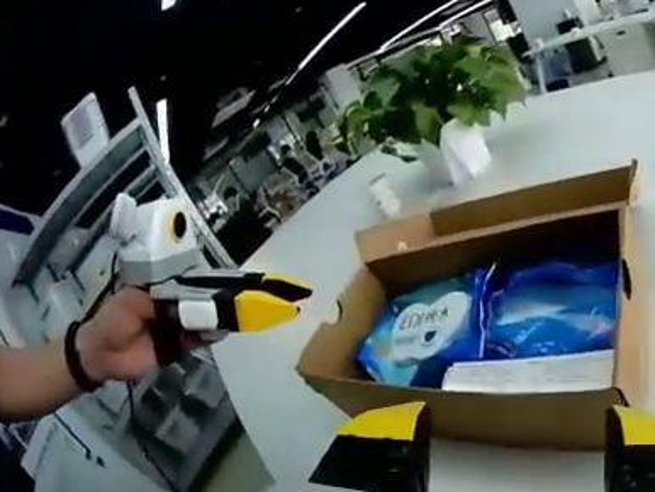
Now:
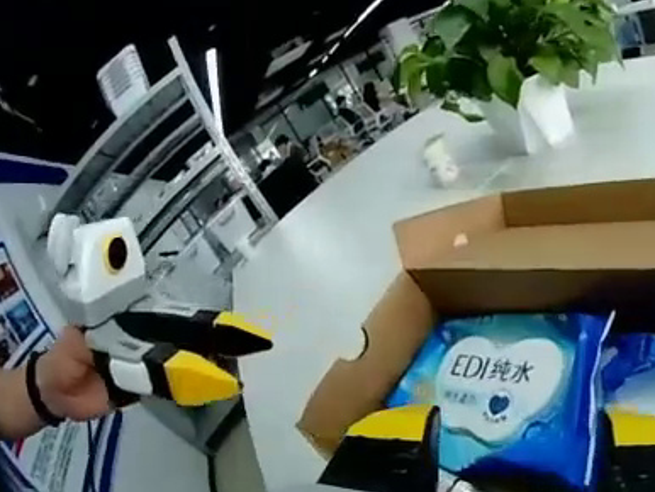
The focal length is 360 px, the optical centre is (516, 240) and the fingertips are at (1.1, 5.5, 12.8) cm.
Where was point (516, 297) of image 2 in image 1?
[438, 270]
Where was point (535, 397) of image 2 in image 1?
[452, 324]
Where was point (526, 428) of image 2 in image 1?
[448, 343]
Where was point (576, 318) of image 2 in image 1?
[473, 272]
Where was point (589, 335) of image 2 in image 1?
[480, 279]
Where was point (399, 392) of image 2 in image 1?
[365, 347]
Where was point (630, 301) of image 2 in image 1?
[506, 256]
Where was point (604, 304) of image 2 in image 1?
[490, 261]
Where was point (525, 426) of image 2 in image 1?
[447, 342]
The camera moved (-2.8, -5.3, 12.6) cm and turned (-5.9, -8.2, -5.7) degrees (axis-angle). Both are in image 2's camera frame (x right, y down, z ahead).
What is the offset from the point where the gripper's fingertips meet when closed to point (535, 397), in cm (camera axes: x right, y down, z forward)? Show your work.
Same point in image 1: (452, 324)
Lens distortion: too large to triangulate
Depth by eye: about 19.1 cm
Right of the camera: about 1.1 cm
Down from the camera: about 8.9 cm
Offset = (right, down, depth) - fingertips = (1.1, 8.9, 19.1) - (1.1, 5.5, 12.8) = (0.0, 3.4, 6.3) cm
Between the fingers? no
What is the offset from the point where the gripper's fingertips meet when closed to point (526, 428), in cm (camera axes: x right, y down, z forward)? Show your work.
Same point in image 1: (448, 343)
Lens distortion: too large to triangulate
Depth by eye: about 18.0 cm
Right of the camera: about 0.6 cm
Down from the camera: about 10.4 cm
Offset = (right, down, depth) - fingertips = (0.6, 10.4, 18.0) - (1.1, 5.5, 12.8) = (-0.5, 4.9, 5.2) cm
Between the fingers? no
